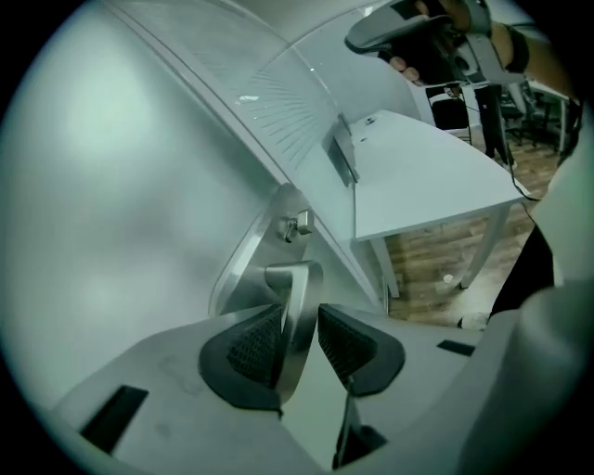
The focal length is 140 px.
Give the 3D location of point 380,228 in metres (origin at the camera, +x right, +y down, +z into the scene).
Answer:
(0.268, -0.026, 0.429)

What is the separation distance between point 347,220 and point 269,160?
389 mm

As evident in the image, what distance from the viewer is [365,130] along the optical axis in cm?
117.1

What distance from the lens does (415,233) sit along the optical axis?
1.020 m

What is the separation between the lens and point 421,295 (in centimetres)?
71.2

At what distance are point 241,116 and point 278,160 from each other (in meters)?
0.092

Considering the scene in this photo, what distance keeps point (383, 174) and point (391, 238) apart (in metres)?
0.792

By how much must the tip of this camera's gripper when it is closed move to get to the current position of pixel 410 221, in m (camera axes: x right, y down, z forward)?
(0.338, -0.101, 0.259)

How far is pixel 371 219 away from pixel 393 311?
2.440 feet

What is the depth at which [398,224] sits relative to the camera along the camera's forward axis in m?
0.392

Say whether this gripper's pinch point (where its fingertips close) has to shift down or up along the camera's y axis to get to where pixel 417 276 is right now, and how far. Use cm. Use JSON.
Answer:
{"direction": "down", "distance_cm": 22.9}

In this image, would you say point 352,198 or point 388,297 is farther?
point 388,297

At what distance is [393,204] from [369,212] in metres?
0.094

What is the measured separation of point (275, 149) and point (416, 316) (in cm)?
110.8

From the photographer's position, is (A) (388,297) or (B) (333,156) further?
(A) (388,297)

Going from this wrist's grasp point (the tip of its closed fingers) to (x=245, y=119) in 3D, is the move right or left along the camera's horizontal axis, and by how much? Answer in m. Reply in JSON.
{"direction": "left", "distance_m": 0.091}

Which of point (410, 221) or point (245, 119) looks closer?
point (245, 119)

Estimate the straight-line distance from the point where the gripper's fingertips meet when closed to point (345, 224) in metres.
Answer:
0.420

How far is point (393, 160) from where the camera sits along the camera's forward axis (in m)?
0.598

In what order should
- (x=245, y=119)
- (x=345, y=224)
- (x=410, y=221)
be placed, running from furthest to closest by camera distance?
(x=345, y=224) → (x=410, y=221) → (x=245, y=119)

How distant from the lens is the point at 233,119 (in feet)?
0.515

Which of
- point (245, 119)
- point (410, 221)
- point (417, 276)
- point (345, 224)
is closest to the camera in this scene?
point (245, 119)

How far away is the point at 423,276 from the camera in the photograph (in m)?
0.776

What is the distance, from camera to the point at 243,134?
0.169 meters

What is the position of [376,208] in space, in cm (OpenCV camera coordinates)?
(29.3, -10.8, 49.1)

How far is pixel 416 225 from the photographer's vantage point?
1.164ft

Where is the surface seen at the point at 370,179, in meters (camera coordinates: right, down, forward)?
(0.348, -0.280, 0.615)
